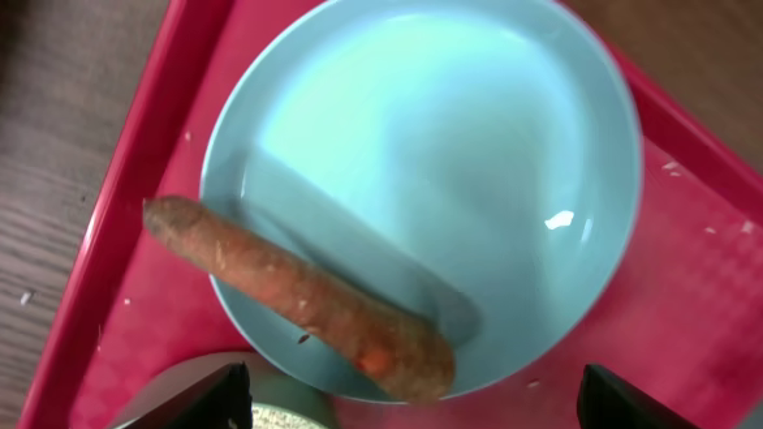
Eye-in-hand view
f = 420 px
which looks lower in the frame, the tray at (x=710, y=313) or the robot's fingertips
the robot's fingertips

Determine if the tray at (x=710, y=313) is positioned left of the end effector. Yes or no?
no

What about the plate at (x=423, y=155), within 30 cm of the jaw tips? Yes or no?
yes

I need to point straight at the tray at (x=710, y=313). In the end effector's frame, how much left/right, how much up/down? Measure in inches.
right by 7.4 in; down by 3.6 in

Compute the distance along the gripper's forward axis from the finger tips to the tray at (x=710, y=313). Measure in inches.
approx. 5.9 in

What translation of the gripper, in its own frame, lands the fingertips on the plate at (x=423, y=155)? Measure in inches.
right by 0.1 in; up by 0.9 in; forward by 4.2 in

